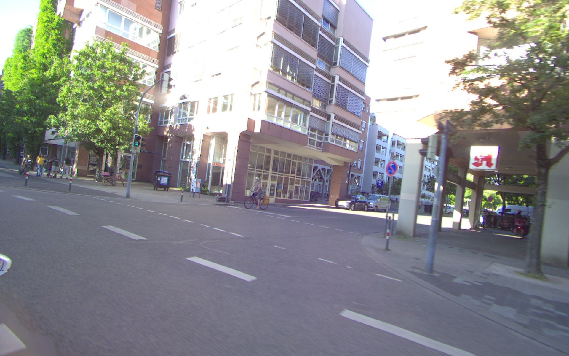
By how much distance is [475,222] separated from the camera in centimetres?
2415

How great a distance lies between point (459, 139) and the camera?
26.4ft

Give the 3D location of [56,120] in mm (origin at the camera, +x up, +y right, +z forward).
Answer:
(4400, -16147, 20594)

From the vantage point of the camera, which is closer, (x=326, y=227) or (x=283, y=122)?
(x=326, y=227)

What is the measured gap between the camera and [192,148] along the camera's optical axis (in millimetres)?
27615

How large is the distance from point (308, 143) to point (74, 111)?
17463 mm

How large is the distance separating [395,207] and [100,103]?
45.3m

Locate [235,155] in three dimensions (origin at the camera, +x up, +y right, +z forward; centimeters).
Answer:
(218, -371, 2161)

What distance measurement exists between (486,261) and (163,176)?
20791 millimetres

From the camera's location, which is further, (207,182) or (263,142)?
(207,182)

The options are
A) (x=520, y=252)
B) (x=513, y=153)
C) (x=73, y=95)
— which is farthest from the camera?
(x=73, y=95)

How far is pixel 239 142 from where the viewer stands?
21.6 meters

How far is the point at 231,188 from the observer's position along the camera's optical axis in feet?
58.2

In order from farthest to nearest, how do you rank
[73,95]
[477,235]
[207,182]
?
[207,182]
[73,95]
[477,235]

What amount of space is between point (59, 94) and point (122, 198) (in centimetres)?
1188

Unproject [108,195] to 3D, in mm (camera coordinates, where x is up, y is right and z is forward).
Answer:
(-471, -8766, 14444)

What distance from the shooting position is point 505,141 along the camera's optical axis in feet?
44.8

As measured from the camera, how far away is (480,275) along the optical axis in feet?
23.1

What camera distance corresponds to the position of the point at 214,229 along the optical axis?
8.66 metres

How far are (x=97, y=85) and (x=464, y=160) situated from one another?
26095mm

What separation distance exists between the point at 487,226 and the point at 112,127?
2934 centimetres

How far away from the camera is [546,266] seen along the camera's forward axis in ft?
31.0

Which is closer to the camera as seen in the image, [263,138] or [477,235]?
[477,235]
